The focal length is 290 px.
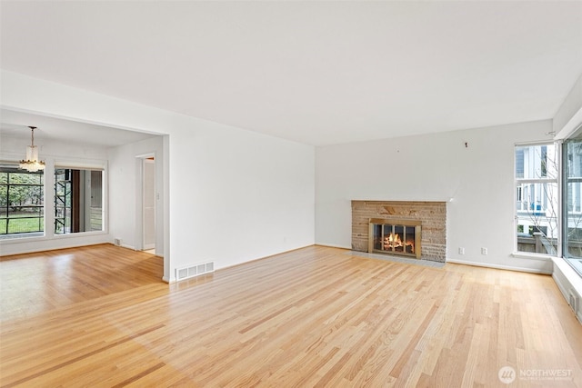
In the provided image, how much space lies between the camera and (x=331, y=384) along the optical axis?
203 cm

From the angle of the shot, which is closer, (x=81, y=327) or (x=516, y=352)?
(x=516, y=352)

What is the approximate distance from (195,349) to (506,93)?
4.45 meters

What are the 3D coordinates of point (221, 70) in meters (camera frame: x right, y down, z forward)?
(-0.70, -1.24, 2.92)

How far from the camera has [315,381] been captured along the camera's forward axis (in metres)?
2.07

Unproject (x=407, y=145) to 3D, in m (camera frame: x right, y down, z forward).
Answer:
(2.48, -1.02, 6.15)

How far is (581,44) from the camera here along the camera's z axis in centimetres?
242

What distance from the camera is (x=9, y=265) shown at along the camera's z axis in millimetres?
5426

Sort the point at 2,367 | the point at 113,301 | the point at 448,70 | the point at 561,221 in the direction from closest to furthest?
the point at 2,367
the point at 448,70
the point at 113,301
the point at 561,221

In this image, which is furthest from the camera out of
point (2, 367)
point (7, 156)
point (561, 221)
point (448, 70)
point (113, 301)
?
point (7, 156)

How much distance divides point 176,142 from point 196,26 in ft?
8.52

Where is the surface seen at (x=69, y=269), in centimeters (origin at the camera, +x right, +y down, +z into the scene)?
(-395, 135, 518)

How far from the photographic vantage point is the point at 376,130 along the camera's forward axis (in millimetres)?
5637

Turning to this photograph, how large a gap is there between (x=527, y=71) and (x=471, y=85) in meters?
0.51

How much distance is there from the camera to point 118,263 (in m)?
5.66

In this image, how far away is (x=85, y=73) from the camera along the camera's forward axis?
2.97m

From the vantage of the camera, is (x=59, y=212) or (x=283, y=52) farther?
(x=59, y=212)

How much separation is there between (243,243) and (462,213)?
4254mm

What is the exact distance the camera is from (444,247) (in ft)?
18.7

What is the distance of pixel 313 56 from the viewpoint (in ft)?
8.58

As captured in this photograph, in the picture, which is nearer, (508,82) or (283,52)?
(283,52)

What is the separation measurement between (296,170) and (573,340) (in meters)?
5.37

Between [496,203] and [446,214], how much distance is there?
2.73ft
